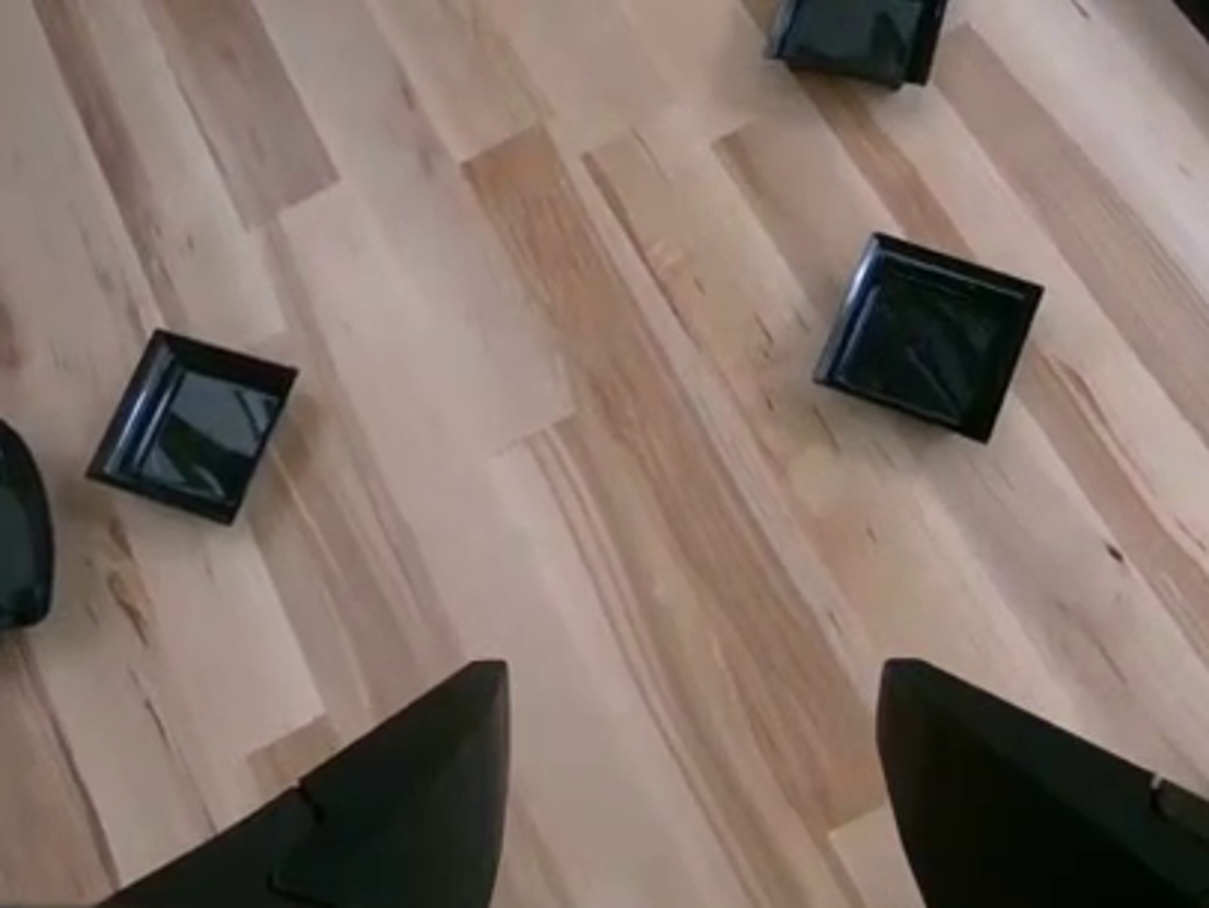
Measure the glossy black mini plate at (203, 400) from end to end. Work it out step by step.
True size ≈ 6.0 cm
Endpoints: (159, 501), (225, 352)
Size in the image = sqrt((225 - 159)^2 + (501 - 352)^2) = 163 px
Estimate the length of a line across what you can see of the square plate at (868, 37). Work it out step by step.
True size ≈ 6.2 cm
Endpoints: (772, 41), (936, 41)
Size in the image = 936 - 772 = 164 px
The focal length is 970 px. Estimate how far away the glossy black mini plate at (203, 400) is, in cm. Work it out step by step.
Depth = focal length * true size / size in the image = 970 * 6.0 / 163 = 35.7 cm
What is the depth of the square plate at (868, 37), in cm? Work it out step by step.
Depth = focal length * true size / size in the image = 970 * 6.2 / 164 = 36.7 cm
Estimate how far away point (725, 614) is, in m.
0.33
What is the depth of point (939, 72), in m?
0.38
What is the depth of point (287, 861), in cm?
6.2
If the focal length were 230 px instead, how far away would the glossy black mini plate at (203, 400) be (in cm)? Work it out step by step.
Depth = focal length * true size / size in the image = 230 * 6.0 / 163 = 8.5 cm
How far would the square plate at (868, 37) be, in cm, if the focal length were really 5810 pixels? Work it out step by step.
Depth = focal length * true size / size in the image = 5810 * 6.2 / 164 = 219.6 cm
